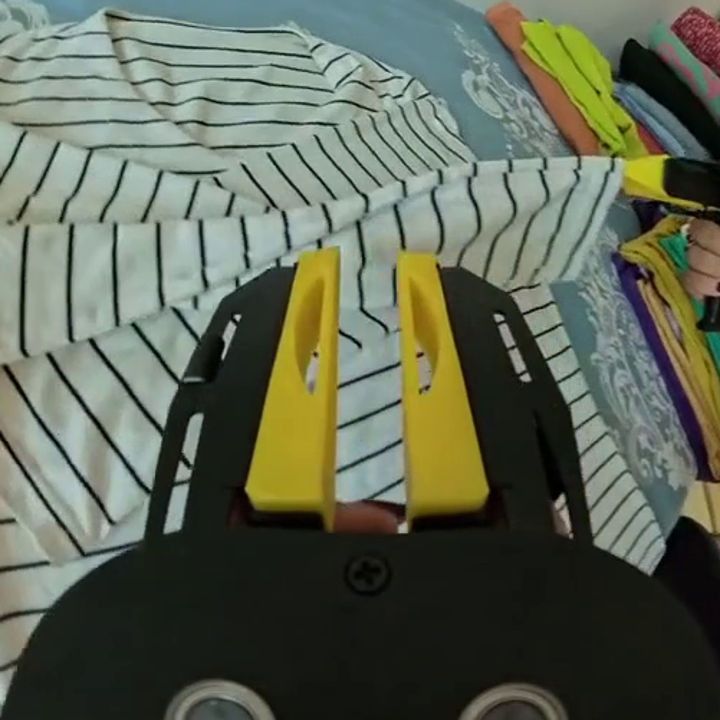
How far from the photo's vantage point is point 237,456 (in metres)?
0.073

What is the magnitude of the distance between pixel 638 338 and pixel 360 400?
481 mm

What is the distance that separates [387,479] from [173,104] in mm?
334

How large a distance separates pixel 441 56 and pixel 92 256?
0.575 metres

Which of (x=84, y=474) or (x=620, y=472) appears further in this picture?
(x=620, y=472)

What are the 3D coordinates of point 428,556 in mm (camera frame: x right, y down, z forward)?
(10, 29, 56)

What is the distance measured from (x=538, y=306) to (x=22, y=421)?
1.447ft

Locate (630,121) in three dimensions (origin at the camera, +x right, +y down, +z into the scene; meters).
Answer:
(0.491, -0.401, 0.537)

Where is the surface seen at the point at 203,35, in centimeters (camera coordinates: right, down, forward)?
(-15.8, -30.4, 28.8)

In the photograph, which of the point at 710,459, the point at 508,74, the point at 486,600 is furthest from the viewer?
the point at 508,74

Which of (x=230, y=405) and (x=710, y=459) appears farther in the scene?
(x=710, y=459)

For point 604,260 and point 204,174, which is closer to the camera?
point 204,174

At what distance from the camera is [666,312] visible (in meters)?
0.525

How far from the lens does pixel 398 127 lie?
0.386 meters

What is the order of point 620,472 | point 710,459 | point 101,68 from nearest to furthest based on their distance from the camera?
point 101,68 < point 620,472 < point 710,459

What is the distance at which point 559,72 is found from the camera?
0.565 meters

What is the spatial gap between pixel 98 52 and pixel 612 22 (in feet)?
4.443

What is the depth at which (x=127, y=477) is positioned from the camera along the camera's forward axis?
7.79 inches

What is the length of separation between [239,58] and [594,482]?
553mm

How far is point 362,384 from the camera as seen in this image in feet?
0.930

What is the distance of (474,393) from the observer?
82 millimetres

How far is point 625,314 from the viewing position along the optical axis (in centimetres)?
52.1

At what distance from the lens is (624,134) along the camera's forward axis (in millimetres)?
557
